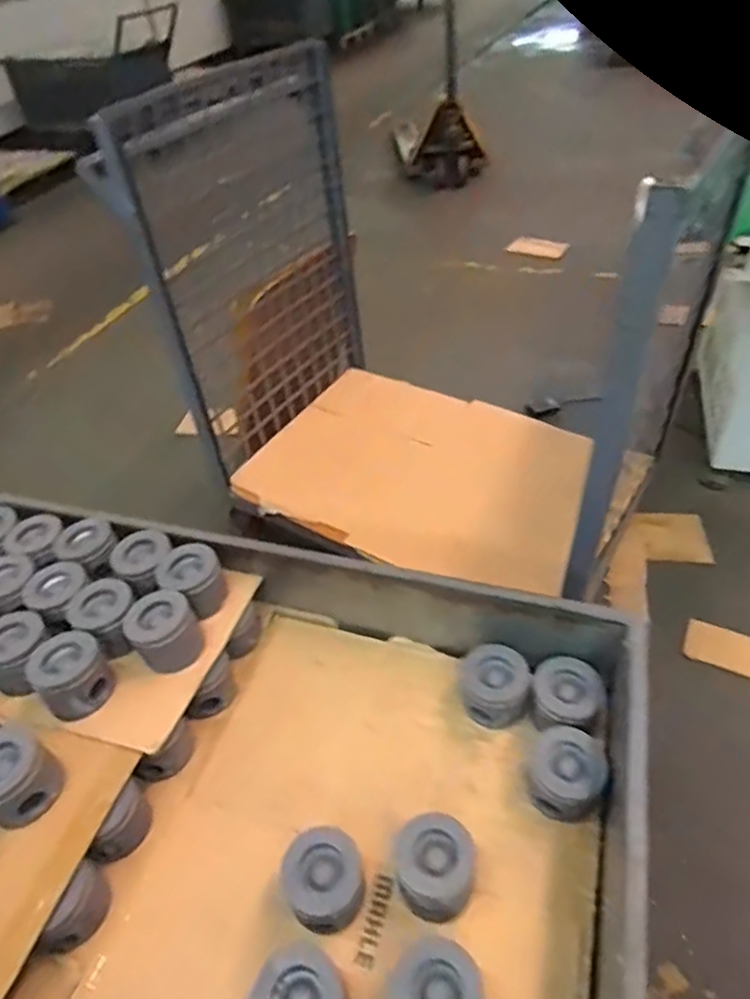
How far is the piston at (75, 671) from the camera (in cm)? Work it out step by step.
Opposite edges: (50, 638), (92, 714)
True span ≈ 11.9 cm
Span in the image = √((92 - 50)² + (714 - 638)²) = 87 px
Focal length ≈ 640 px
Distance = focal length × true span / span in the image = 640 × 11.9 / 87 = 87.5 cm
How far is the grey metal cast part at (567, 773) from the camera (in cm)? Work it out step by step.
Opposite edges: (567, 726), (567, 821)
True span ≈ 11.9 cm
Span in the image = 821 - 726 = 95 px
Distance = focal length × true span / span in the image = 640 × 11.9 / 95 = 80.2 cm
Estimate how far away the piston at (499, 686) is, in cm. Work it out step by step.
Opposite edges: (494, 644), (494, 729)
True span ≈ 11.9 cm
Span in the image = 729 - 644 = 85 px
Distance = focal length × true span / span in the image = 640 × 11.9 / 85 = 89.6 cm
